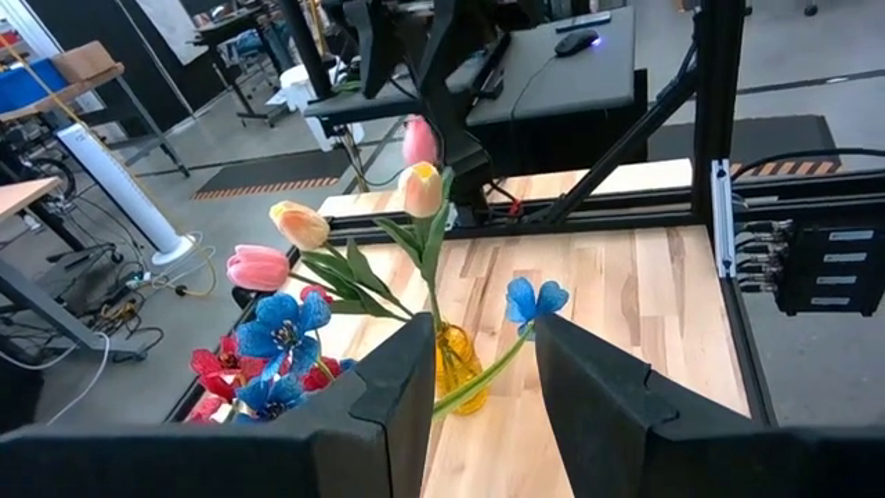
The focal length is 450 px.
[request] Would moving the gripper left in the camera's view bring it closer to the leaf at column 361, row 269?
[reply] yes
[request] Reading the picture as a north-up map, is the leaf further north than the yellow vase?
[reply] yes
